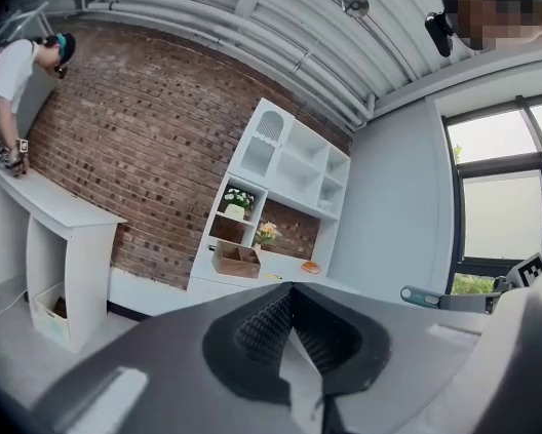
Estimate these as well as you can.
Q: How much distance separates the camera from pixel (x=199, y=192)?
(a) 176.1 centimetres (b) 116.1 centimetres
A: (b)
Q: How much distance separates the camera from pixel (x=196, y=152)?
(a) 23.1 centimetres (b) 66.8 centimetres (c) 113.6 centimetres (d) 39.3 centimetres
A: (c)
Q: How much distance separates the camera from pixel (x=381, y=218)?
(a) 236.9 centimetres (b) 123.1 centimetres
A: (b)
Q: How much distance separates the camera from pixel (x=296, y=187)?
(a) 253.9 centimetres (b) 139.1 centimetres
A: (b)
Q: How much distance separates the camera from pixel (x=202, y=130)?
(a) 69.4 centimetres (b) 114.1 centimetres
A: (b)
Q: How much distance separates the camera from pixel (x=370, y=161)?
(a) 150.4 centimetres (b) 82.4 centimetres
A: (a)
